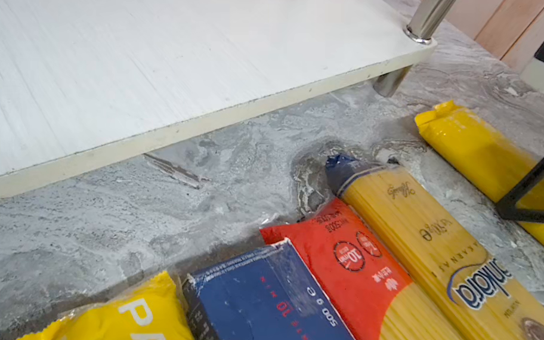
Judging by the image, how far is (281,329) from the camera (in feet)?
0.65

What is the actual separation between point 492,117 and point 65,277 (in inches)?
20.00

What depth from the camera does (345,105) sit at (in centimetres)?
43.1

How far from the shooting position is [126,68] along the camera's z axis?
9.43 inches

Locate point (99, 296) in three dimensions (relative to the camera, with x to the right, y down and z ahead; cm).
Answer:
(-9.6, 6.6, 21.0)

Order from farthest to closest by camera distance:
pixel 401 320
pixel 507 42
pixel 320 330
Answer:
pixel 507 42, pixel 401 320, pixel 320 330

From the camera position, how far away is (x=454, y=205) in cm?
38.5

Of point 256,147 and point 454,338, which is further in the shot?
point 256,147

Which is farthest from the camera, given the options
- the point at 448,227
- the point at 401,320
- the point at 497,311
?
the point at 448,227

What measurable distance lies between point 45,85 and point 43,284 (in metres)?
0.10

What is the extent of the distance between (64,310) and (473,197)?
36.4cm

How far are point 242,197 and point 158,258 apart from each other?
0.266ft

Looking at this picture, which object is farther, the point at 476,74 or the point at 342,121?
the point at 476,74

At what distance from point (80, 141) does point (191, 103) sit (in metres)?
0.07

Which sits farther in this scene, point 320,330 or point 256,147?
point 256,147

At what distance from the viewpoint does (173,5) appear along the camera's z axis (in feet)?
1.01

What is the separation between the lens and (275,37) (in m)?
0.33

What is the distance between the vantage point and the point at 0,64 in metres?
0.20

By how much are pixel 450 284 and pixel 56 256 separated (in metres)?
0.25

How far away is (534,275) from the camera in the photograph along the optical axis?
1.186ft

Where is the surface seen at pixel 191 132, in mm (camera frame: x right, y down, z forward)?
(-50, -21, 241)

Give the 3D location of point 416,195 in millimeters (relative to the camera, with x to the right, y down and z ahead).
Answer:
(110, 20, 331)

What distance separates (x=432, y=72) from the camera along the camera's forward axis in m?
0.56
